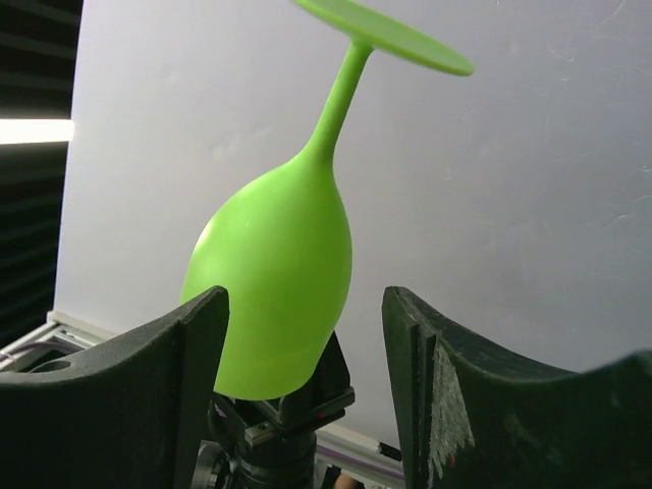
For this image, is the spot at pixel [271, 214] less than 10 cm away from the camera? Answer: Nope.
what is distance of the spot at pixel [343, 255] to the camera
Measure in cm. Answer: 16.8 cm.
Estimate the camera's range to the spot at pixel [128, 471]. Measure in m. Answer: 0.072 m.
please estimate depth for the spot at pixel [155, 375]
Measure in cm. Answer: 7.9 cm.
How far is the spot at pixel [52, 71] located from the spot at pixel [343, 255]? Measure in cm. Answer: 201.9 cm.
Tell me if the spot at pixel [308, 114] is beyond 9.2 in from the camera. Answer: Yep.
